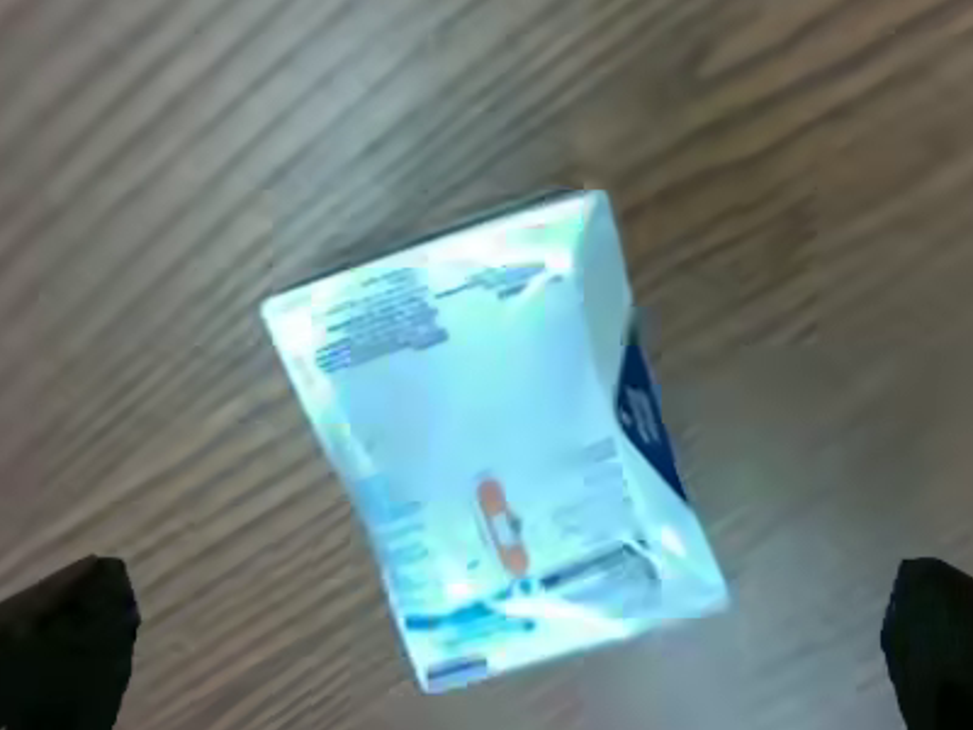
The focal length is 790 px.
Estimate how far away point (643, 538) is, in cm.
18.6
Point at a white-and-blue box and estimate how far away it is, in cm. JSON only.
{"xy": [485, 427], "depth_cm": 17.8}
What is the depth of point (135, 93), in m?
0.201
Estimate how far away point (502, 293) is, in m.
0.171
